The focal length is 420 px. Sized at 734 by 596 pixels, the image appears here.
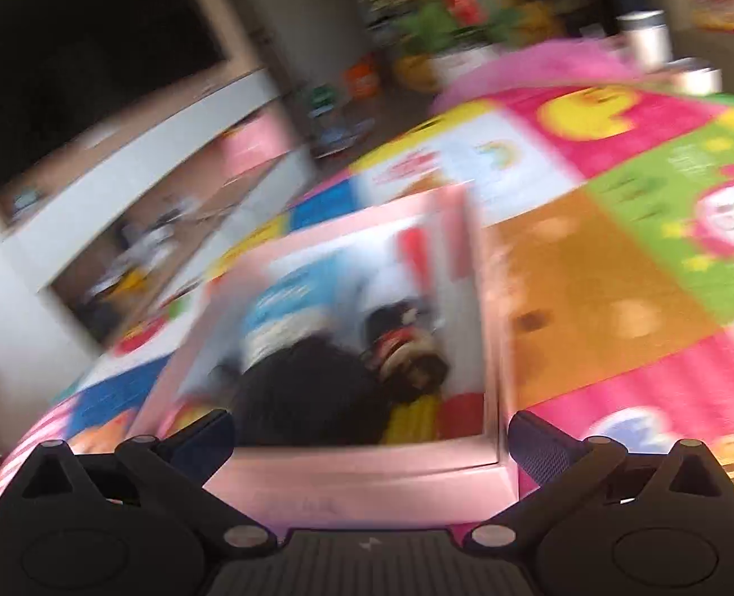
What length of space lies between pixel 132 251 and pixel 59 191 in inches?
21.01

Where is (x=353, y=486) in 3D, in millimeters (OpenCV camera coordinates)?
(-4, 58, 121)

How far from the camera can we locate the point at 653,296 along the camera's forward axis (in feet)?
0.72

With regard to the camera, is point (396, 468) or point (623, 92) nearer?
point (396, 468)

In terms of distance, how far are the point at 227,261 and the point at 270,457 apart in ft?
1.21

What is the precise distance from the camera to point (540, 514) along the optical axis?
60 mm

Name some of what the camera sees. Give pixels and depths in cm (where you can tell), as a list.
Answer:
- black plush [308,390]
- dark screen [54,47]: 104.5 cm
- blue pack [285,306]

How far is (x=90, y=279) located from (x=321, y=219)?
53.94 inches

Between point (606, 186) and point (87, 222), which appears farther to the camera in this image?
point (87, 222)

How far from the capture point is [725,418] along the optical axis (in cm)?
14.5

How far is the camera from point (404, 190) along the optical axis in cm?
42.1

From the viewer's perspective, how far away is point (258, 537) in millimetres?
54

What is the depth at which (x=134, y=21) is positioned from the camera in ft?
4.54

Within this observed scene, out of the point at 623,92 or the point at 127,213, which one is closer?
the point at 623,92

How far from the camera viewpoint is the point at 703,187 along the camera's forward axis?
0.25m

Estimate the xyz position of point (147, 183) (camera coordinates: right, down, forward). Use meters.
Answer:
(-0.821, -0.433, 1.384)

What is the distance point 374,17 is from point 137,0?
4.19 m

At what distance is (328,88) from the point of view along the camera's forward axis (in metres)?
2.68
